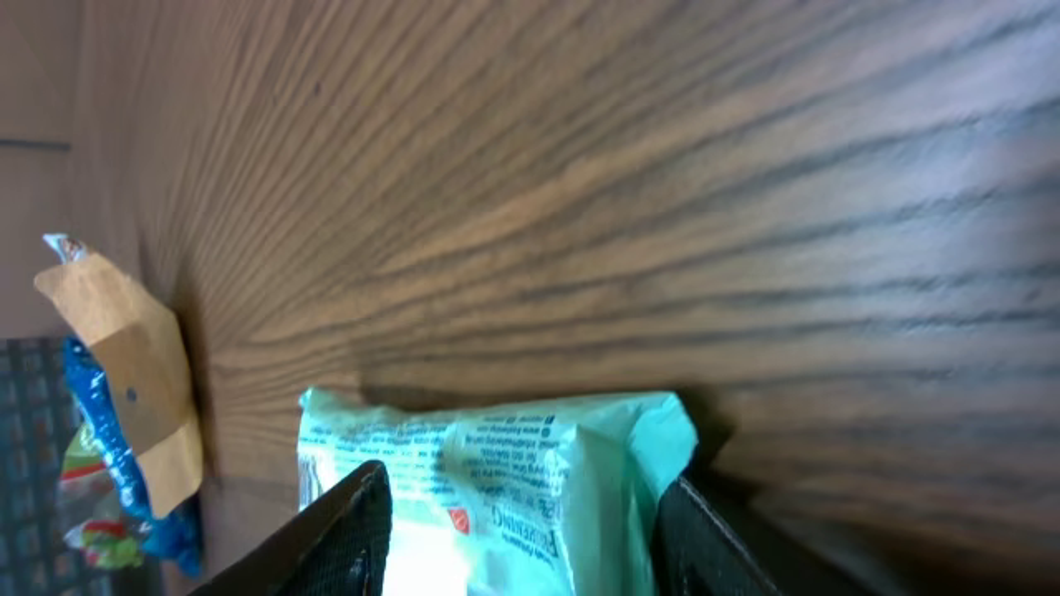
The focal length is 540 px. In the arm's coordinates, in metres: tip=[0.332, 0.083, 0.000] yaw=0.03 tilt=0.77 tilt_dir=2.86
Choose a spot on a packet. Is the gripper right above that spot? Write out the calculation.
Packet: pixel (496, 480)
Spot straight below the gripper: (523, 492)
Gap right in the image: about -0.008 m
Gap up in the image: about -0.001 m
Image right, in the arm's axes = (cos(yaw), sin(yaw)) = (cos(0.03), sin(0.03)) = (1.000, 0.030)
Image up, in the arm's axes = (-sin(yaw), cos(yaw)) = (-0.030, 1.000)
Move = gap right * image right + gap up * image up = -0.008 * (1.000, 0.030) + (-0.001) * (-0.030, 1.000) = (-0.008, -0.001) m
Target = tip + move = (0.332, 0.083) + (-0.008, -0.001) = (0.324, 0.082) m
Distance to move = sqrt((-0.008)^2 + (-0.001)^2) = 0.008 m
Lined up (within 0.02 m)? 0.008 < 0.02, so yes
